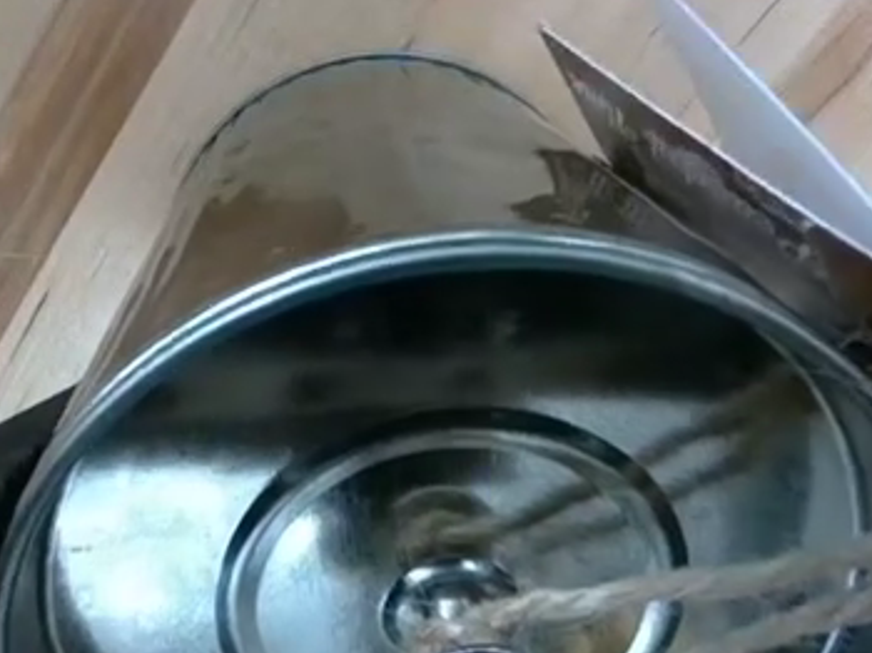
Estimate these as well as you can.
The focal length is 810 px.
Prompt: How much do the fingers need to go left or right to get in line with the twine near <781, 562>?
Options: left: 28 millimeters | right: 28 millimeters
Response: right: 28 millimeters

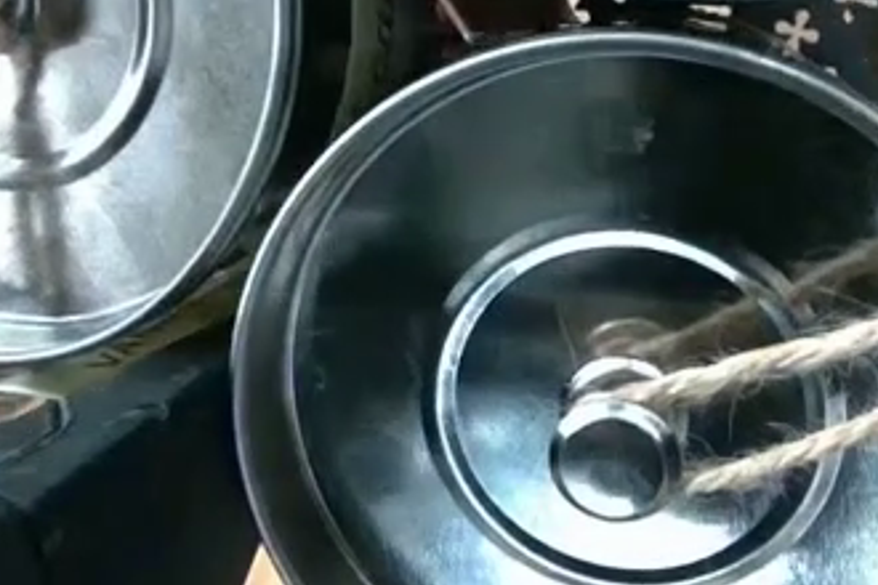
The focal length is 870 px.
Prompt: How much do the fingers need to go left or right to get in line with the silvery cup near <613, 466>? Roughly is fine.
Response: left: 4 millimeters

